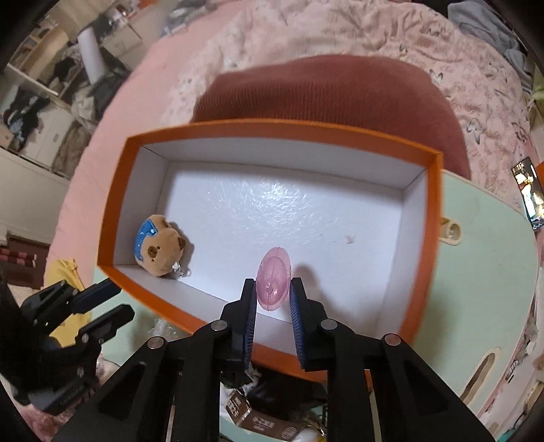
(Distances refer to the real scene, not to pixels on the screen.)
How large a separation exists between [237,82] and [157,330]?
27.6 centimetres

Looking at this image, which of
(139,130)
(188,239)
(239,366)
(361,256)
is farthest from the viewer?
(139,130)

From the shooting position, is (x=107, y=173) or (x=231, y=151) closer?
(x=231, y=151)

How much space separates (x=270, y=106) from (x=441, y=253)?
194mm

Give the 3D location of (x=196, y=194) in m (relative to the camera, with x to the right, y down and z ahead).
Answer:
(-0.074, -0.035, 0.191)

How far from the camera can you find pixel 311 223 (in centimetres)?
15.7

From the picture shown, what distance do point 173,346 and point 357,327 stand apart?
0.128 meters

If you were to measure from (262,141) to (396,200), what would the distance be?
0.360 feet

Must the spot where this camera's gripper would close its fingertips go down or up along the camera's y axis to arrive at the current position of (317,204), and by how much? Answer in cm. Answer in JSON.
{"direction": "up", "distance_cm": 5.7}

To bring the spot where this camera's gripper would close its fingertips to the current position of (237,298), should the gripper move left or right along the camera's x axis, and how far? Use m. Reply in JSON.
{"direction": "left", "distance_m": 0.030}

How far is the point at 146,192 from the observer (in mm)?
191

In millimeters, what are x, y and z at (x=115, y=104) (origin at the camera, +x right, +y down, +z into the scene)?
(-769, -619, 658)

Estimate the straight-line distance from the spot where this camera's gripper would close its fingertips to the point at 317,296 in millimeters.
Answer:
40

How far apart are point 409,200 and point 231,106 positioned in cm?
18.0

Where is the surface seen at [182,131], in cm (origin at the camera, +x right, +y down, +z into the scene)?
(-7.2, -7.9, 14.2)

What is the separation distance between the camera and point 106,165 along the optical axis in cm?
55.3

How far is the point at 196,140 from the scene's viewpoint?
0.154 metres

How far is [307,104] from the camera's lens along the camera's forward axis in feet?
0.515

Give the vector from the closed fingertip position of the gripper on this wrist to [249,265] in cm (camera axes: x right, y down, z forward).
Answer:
(-2.0, -0.9, 3.7)

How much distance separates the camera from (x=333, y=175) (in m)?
0.157

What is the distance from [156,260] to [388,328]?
0.631ft

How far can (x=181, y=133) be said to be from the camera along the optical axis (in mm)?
147

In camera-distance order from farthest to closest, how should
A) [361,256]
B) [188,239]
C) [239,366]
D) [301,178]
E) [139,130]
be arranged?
[139,130] → [188,239] → [301,178] → [361,256] → [239,366]

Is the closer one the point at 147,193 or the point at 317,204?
the point at 317,204

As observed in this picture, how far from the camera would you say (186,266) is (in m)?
0.184

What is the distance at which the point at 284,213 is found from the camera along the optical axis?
164mm

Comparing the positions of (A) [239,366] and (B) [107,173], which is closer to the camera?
(A) [239,366]
